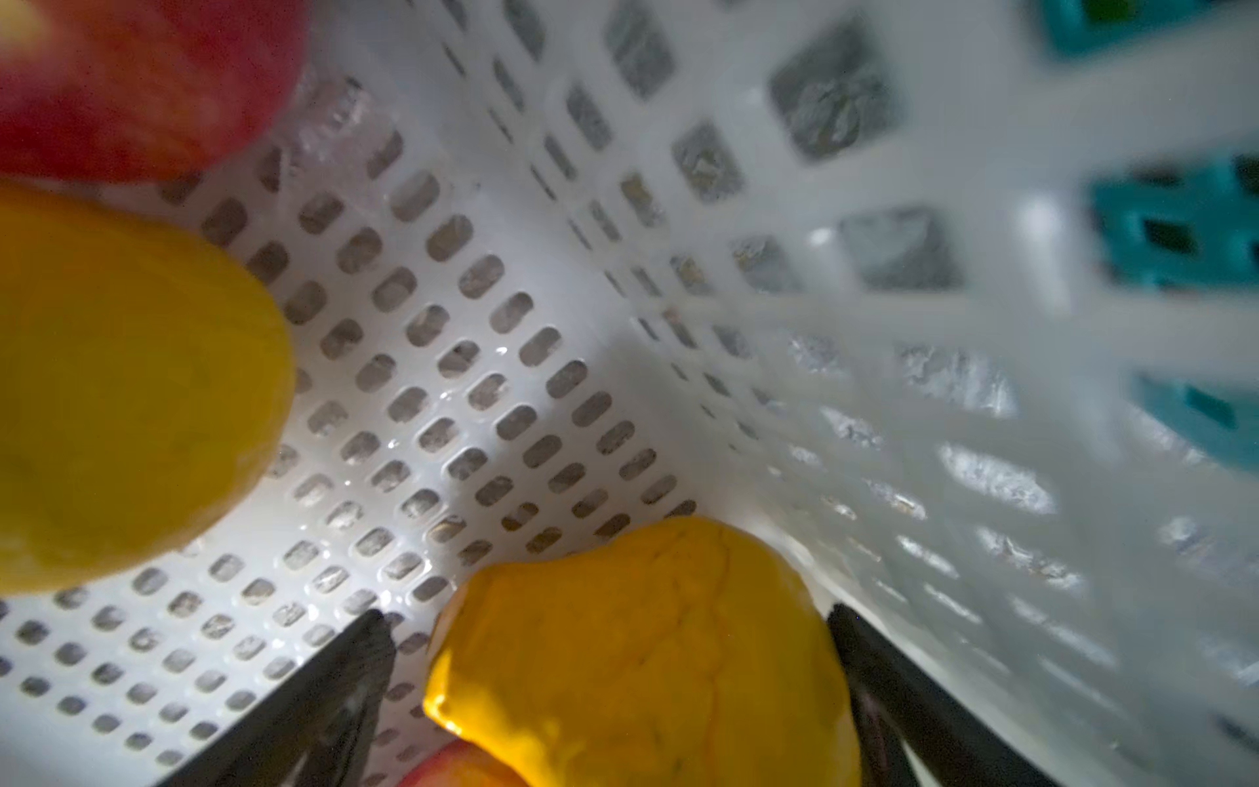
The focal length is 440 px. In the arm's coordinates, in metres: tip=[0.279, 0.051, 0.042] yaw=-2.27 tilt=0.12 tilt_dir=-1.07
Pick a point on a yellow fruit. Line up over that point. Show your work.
Yellow fruit: pixel (636, 662)
Spot straight below the gripper: (604, 634)
Gap right in the picture: about 0.005 m
Gap up in the picture: about 0.006 m, after correcting for the viewing angle (in raw pixels, the point is below the landing spot)
Picture right, in the arm's axes = (cos(yaw), sin(yaw)) = (cos(-2.27), sin(-2.27)) = (-0.644, -0.765)
Picture up, in the arm's axes = (-sin(yaw), cos(yaw)) = (0.765, -0.644)
Move = gap right * picture right + gap up * picture up = 0.005 * (-0.644, -0.765) + 0.006 * (0.765, -0.644) = (0.001, -0.008) m
Goal = tip + move = (0.279, 0.051) + (0.001, -0.008) = (0.280, 0.043) m
Distance to move = sqrt(0.001^2 + (-0.008)^2) = 0.008 m
Lined up before the move (within 0.02 m)? 0.008 < 0.02, so yes
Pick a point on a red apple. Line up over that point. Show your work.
Red apple: pixel (194, 91)
Spot straight below the gripper: (604, 634)
Gap right in the picture: about -0.050 m
Gap up in the picture: about 0.092 m
Picture right, in the arm's axes = (cos(yaw), sin(yaw)) = (cos(-2.27), sin(-2.27)) = (-0.644, -0.765)
Picture up, in the arm's axes = (-sin(yaw), cos(yaw)) = (0.765, -0.644)
Move = gap right * picture right + gap up * picture up = -0.050 * (-0.644, -0.765) + 0.092 * (0.765, -0.644) = (0.103, -0.021) m
Goal = tip + move = (0.279, 0.051) + (0.103, -0.021) = (0.382, 0.030) m
Distance to move = sqrt(0.103^2 + (-0.021)^2) = 0.105 m
Lined up before the move (within 0.02 m)? 0.105 >= 0.02, so no
